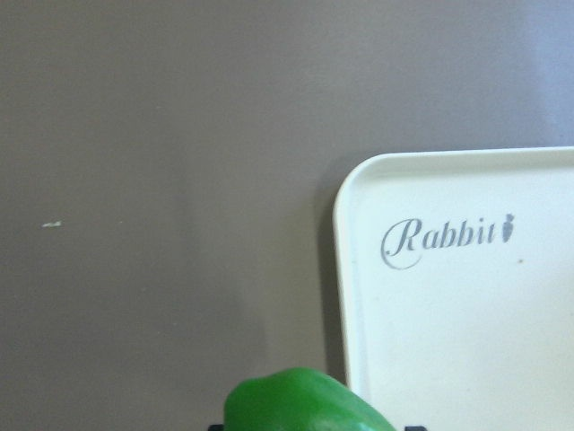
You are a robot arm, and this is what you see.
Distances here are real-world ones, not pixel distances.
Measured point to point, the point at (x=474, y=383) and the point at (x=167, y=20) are 26.8 centimetres apart.
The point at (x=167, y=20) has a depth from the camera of 23.2 centimetres.
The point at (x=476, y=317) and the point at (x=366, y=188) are 9.9 centimetres apart.
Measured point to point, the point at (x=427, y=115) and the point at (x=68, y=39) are 20.7 centimetres apart.
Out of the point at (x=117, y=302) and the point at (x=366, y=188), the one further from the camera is the point at (x=366, y=188).
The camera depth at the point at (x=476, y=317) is 24.3 centimetres.
